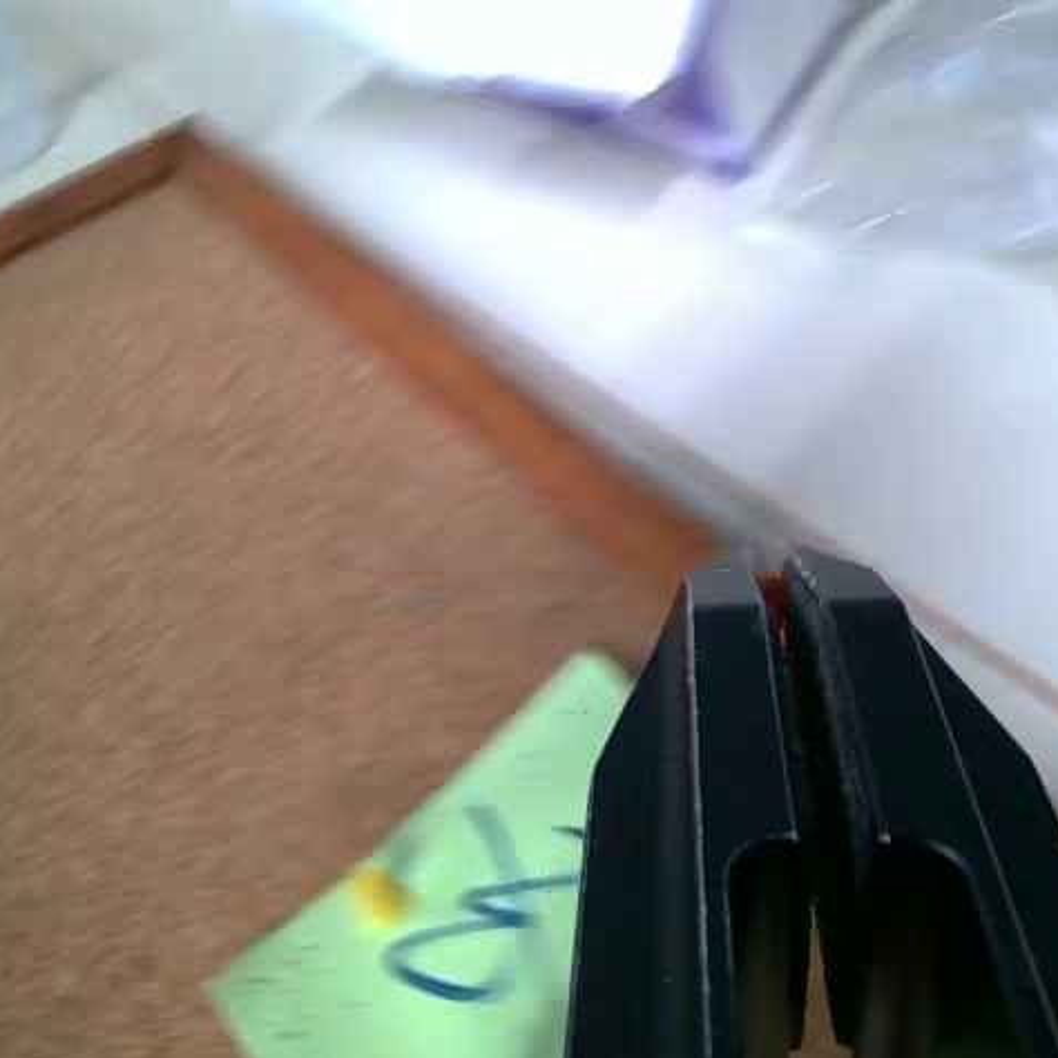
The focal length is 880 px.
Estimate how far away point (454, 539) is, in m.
0.175
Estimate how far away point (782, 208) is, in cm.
23.9
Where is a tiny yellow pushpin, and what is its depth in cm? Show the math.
Position in the image: (378, 891)
Edges: (356, 873), (400, 918)
Size in the image = √((400 − 356)² + (918 − 873)²) = 63 px
Actual size ≈ 1.0 cm
Distance from the camera = focal length × actual size ÷ size in the image = 880 × 1.0 ÷ 63 = 14.0 cm
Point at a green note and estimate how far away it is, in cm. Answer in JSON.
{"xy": [458, 987], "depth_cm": 13.1}
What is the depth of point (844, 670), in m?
0.070
